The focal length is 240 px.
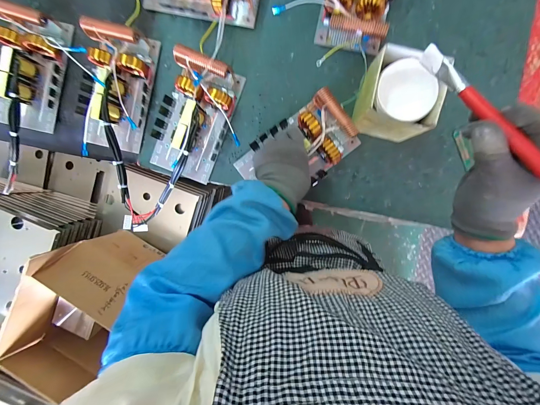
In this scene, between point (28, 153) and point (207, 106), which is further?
point (28, 153)

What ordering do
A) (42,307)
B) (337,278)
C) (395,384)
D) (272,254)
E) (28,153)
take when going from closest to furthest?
(395,384), (337,278), (272,254), (42,307), (28,153)

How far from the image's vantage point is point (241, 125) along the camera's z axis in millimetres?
493

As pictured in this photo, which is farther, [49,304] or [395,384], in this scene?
[49,304]

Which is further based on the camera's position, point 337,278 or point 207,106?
point 207,106

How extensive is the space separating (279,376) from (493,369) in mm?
155

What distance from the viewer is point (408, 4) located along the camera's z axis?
19.30 inches

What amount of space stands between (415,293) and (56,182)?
124.3 centimetres

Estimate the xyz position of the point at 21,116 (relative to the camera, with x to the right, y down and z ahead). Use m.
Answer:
(-0.497, -0.171, 0.485)

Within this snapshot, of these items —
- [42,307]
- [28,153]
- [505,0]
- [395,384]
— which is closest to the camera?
[395,384]

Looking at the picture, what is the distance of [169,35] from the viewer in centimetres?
50.6

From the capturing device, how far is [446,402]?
0.482 ft

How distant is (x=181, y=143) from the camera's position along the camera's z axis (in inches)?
17.51

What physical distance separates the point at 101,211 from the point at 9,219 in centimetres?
21.3

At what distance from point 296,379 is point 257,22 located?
58.4 cm

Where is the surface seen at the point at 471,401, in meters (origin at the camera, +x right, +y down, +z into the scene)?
(0.125, 0.123, 0.150)

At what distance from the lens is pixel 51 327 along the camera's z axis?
0.707 metres

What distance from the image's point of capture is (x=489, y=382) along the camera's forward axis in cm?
16.4

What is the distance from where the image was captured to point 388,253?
1265 millimetres

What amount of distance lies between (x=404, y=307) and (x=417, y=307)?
1.2 centimetres

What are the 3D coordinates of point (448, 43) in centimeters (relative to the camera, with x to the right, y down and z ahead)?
(36.0, -32.1, 49.0)

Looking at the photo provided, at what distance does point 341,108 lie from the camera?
0.446 meters

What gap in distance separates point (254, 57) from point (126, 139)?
311 mm
